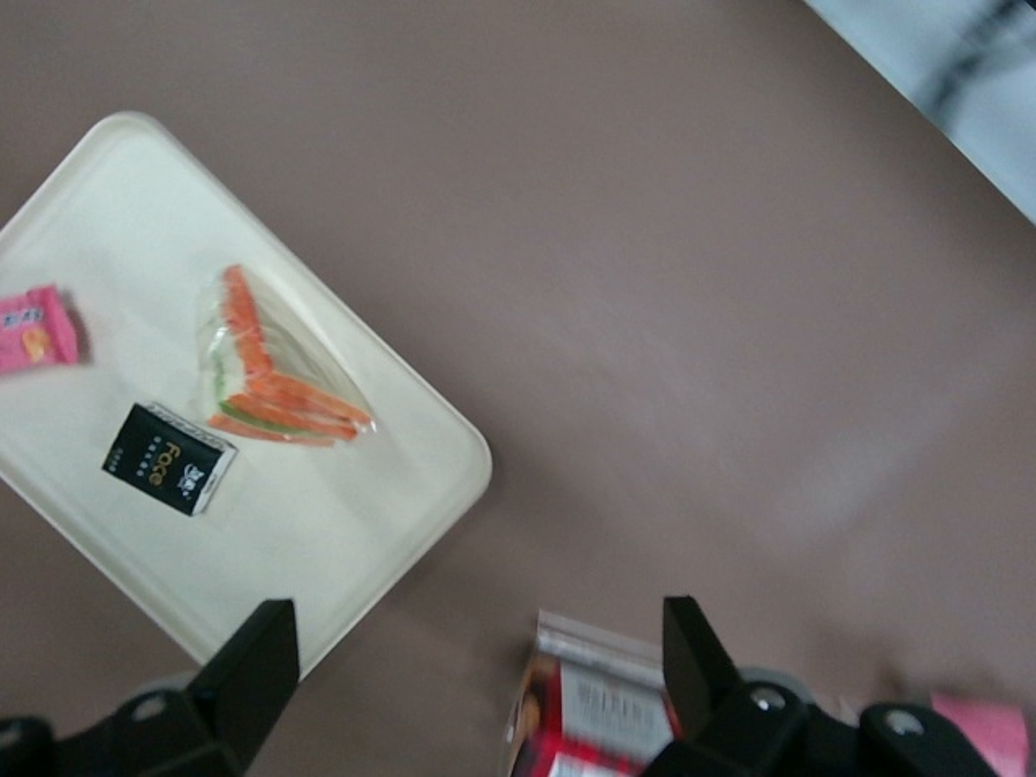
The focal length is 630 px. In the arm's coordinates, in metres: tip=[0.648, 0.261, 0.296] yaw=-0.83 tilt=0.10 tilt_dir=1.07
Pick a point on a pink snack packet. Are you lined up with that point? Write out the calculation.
Pink snack packet: pixel (38, 332)
Where the gripper would land: (528, 448)
Error right in the picture ≈ -0.332 m
Error up in the picture ≈ 0.088 m
Picture right, in the arm's axes = (cos(yaw), sin(yaw)) = (cos(-0.83), sin(-0.83)) = (0.675, -0.738)
Picture up, in the arm's axes = (-sin(yaw), cos(yaw)) = (0.738, 0.675)
Move = error right · picture right + error up · picture up = -0.332 · (0.675, -0.738) + 0.088 · (0.738, 0.675) = (-0.159, 0.304) m
Goal = tip + move = (0.648, 0.261) + (-0.159, 0.304) = (0.489, 0.565) m
Length of the move = √((-0.159)² + 0.304²) = 0.343 m
Lined up (within 0.02 m)? 0.343 ≥ 0.02, so no
